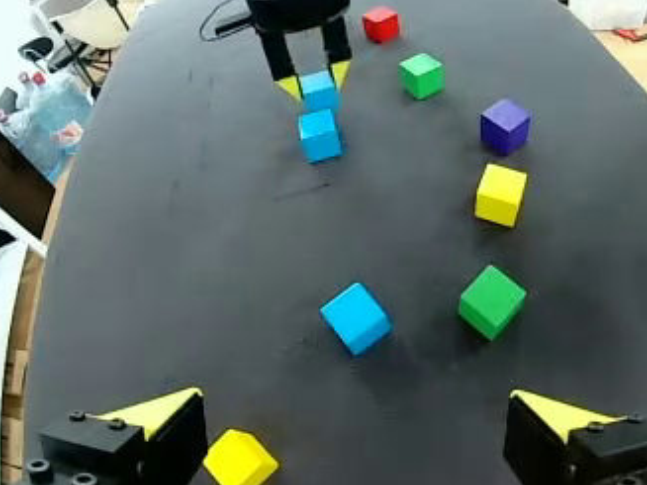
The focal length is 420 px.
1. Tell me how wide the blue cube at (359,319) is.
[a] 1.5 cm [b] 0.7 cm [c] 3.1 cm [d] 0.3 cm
c
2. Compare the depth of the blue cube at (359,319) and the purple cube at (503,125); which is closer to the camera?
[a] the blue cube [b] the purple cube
a
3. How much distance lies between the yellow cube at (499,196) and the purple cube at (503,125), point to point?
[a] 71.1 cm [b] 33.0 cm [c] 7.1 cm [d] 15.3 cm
c
